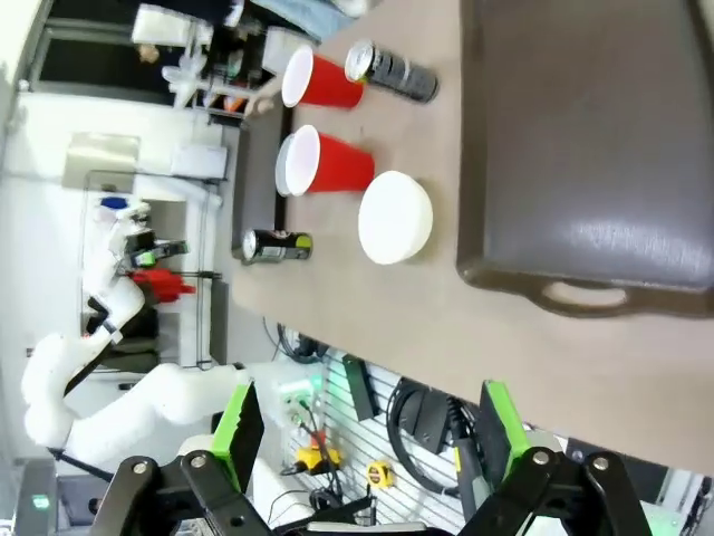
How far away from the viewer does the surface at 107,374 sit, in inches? It's 141.4 inches away.
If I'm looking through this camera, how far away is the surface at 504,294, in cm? Maybe 40.9 centimetres.
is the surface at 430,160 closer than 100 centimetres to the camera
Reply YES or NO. YES.
